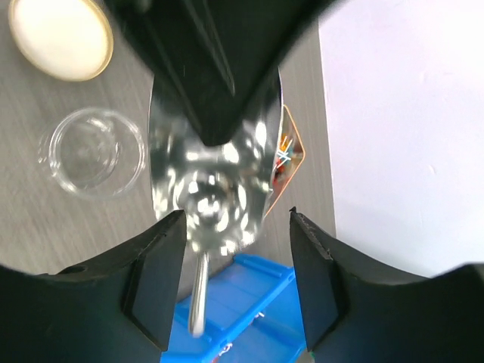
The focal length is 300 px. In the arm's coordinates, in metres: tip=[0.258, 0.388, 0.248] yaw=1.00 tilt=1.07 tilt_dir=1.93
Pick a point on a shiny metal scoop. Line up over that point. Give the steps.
Shiny metal scoop: at (221, 184)
Where the gripper would land: (237, 217)
Offset right in the image ≈ -0.006 m
Offset up in the image ≈ 0.016 m
Image right, in the arm's axes = (cos(yaw), sin(yaw)) = (cos(1.00), sin(1.00)) = (0.540, 0.841)
Image up, in the arm's axes = (-sin(yaw), cos(yaw)) = (-0.841, 0.540)
Move = offset right × image right + offset up × image up = -0.006 × (0.540, 0.841) + 0.016 × (-0.841, 0.540) = (-0.017, 0.004) m
New position = tip + move = (0.258, 0.388) + (-0.017, 0.004) = (0.241, 0.392) m
Length of the move = √((-0.017)² + 0.004²) = 0.017 m
Lined up already (within 0.02 m)? 0.017 < 0.02, so yes
